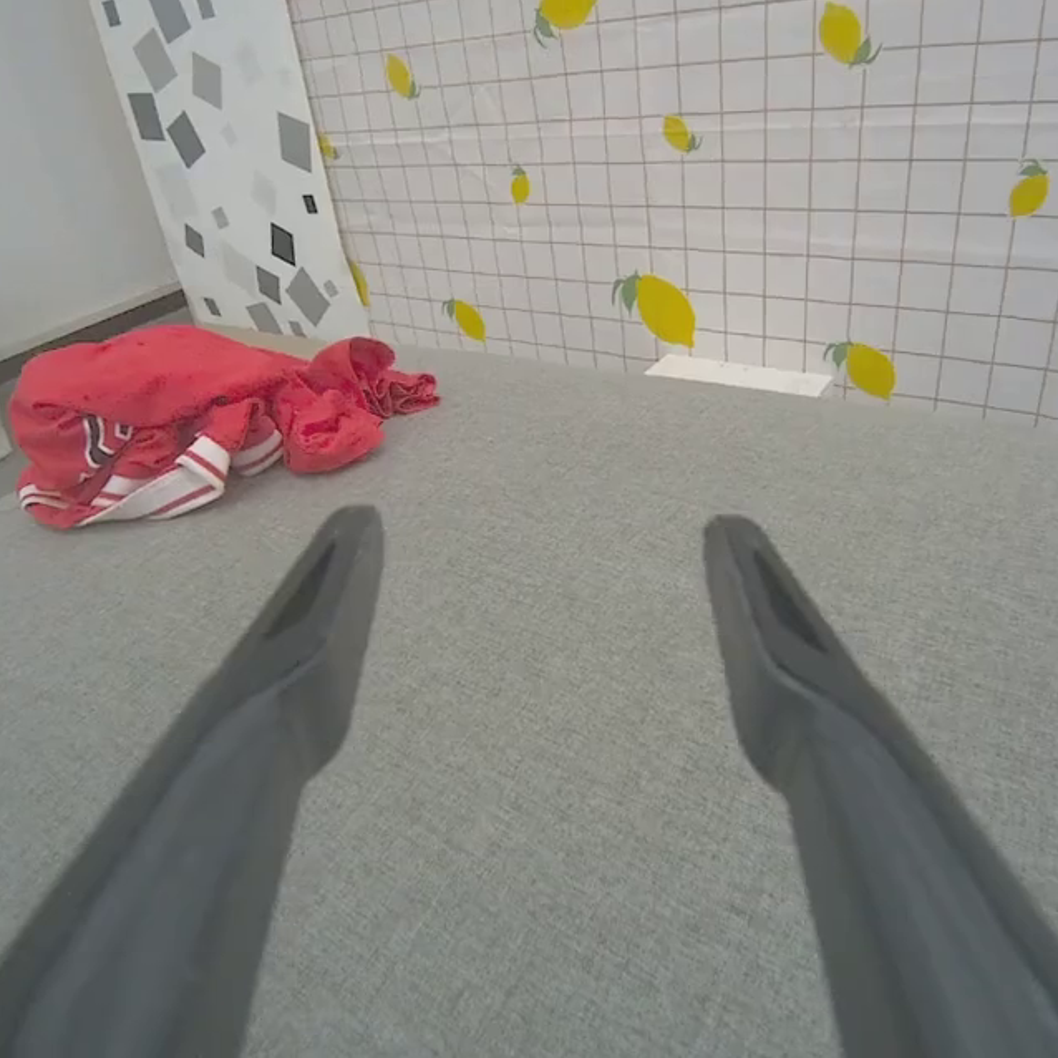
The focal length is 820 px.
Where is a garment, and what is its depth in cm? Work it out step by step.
Pixel: (155, 408)
Edge pixels: (26, 453), (389, 368)
Apparent size = √((389 - 26)² + (453 - 368)²) = 373 px
Real size ≈ 19.3 cm
Distance from the camera = focal length × real size / apparent size = 820 × 19.3 / 373 = 42.4 cm
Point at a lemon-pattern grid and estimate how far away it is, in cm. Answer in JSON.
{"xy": [1010, 131], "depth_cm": 73.4}
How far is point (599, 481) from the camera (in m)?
0.384
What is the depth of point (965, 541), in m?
0.311
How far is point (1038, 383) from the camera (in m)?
0.818
